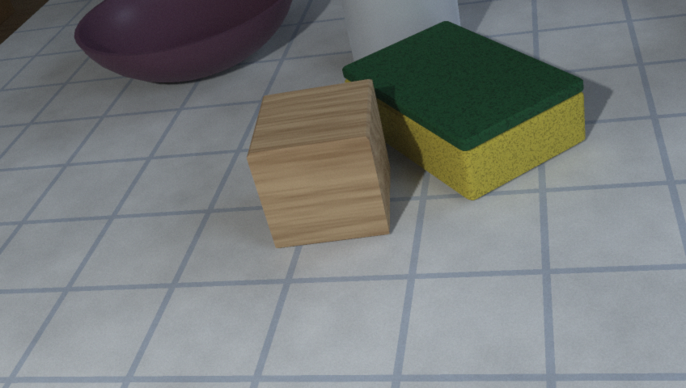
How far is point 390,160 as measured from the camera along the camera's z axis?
407 mm

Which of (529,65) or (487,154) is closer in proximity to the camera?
(487,154)

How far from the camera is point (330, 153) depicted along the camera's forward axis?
334 millimetres

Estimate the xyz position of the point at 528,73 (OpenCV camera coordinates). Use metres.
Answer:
(0.088, -0.057, 0.381)

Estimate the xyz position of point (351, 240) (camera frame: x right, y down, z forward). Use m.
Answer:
(0.004, 0.021, 0.361)

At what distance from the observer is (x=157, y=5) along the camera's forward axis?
595mm

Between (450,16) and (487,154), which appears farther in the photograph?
(450,16)

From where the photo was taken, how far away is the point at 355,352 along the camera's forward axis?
12.03 inches

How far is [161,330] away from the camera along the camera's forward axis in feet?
1.110

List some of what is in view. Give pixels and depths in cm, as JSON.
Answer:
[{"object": "bowl", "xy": [175, 30], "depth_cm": 59.1}]

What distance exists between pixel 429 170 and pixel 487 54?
69 mm

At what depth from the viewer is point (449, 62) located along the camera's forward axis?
16.00 inches

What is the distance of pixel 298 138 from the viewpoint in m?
0.339

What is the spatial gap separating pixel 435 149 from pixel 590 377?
0.438 feet

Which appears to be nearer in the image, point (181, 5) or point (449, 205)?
point (449, 205)

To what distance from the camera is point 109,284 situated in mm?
371

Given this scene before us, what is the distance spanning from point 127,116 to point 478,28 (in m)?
0.228

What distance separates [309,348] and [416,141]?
0.122 metres
